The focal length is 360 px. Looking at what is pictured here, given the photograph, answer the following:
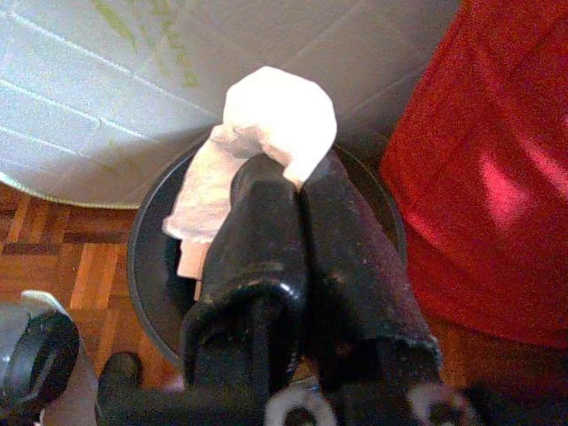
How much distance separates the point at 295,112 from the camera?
75 millimetres

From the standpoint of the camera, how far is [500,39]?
0.182 m

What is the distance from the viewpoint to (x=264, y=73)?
0.076 m

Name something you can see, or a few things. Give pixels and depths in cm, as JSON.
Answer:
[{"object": "white crumpled tissue", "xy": [266, 124], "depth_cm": 7.6}]

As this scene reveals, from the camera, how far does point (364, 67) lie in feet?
1.140

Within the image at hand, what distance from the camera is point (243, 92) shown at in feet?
0.252

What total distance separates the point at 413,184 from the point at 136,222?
0.961 feet

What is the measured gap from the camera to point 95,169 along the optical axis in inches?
21.49

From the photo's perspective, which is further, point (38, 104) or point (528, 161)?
point (38, 104)

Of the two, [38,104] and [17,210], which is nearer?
[38,104]

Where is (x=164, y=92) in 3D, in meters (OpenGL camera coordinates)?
(-0.126, 0.132, -0.383)

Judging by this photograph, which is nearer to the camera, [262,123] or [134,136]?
[262,123]

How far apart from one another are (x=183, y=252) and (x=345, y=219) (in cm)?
41.4

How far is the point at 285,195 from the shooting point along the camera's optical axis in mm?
64

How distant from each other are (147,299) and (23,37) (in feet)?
0.892

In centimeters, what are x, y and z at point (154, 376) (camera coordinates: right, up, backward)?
(-21.1, -26.8, -59.4)

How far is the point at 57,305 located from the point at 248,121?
1.226ft

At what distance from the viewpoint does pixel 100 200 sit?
66.6cm
